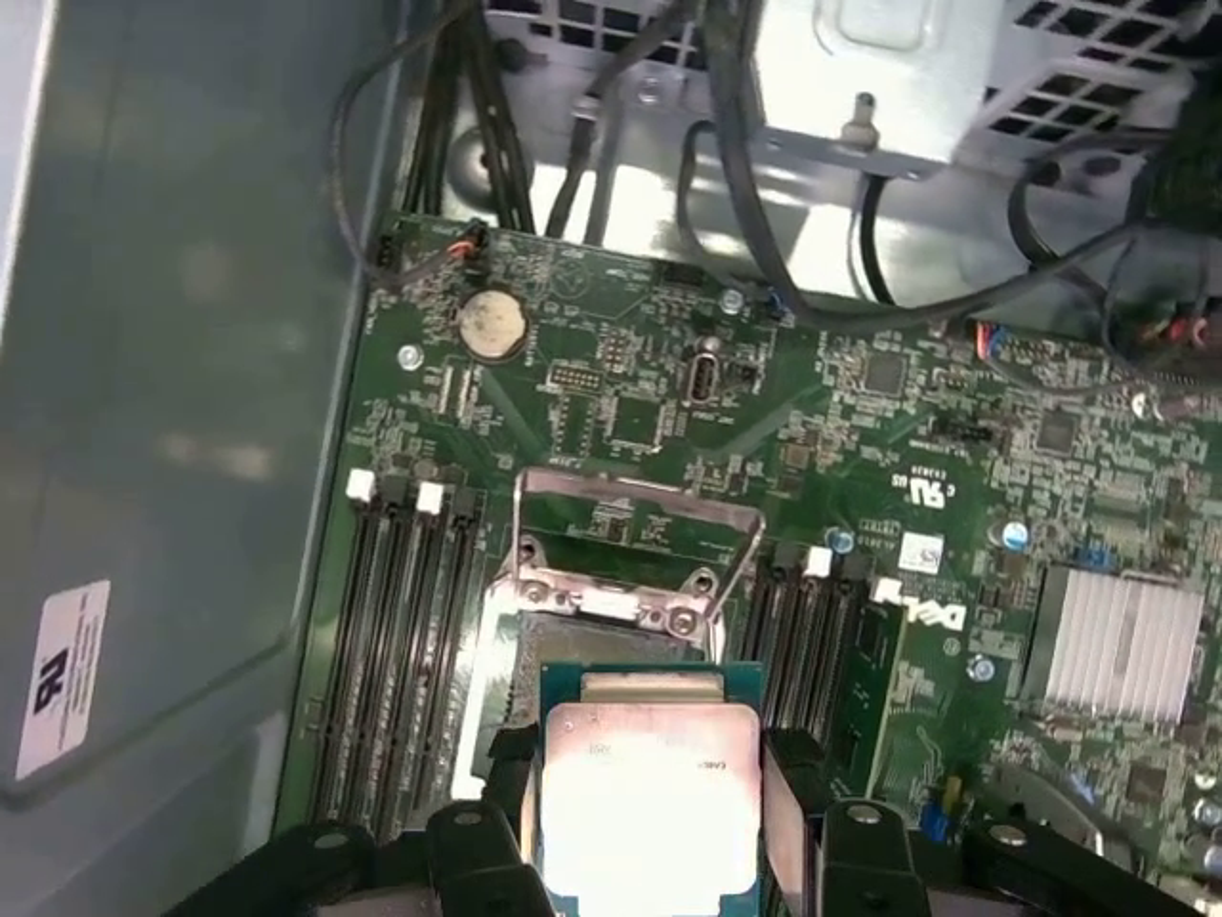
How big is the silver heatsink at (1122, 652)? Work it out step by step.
Real size ≈ 4.3 cm
Endpoints: (1111, 715), (1136, 580)
Apparent size = sqrt((1136 - 1111)^2 + (715 - 580)^2) = 137 px
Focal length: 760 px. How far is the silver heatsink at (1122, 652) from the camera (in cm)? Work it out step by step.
Depth = focal length * real size / apparent size = 760 * 4.3 / 137 = 23.9 cm
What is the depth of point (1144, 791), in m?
0.25
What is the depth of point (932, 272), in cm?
25.3
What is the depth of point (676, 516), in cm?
24.0
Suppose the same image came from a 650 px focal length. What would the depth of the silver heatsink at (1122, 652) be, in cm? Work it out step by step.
Depth = focal length * real size / apparent size = 650 * 4.3 / 137 = 20.4 cm
